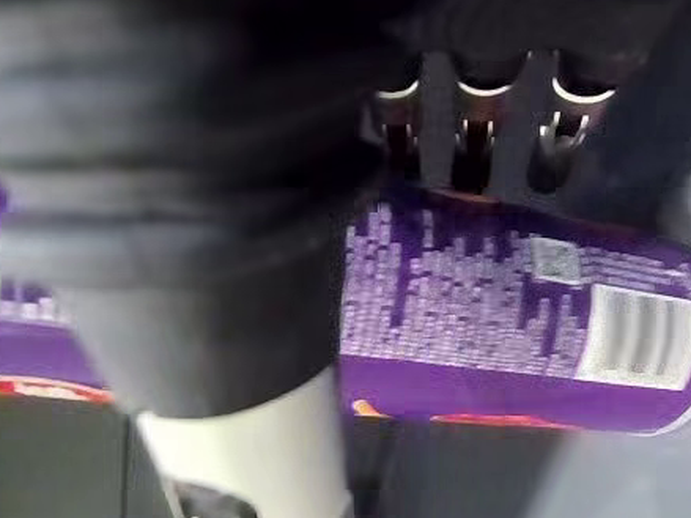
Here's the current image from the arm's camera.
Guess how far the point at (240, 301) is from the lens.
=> 0.058 m
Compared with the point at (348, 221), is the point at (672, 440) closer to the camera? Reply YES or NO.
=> NO
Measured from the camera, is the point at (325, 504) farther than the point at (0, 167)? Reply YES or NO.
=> YES
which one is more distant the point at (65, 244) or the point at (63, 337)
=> the point at (63, 337)
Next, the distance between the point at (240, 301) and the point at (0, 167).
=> 0.027 m
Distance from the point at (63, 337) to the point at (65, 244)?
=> 0.044 m
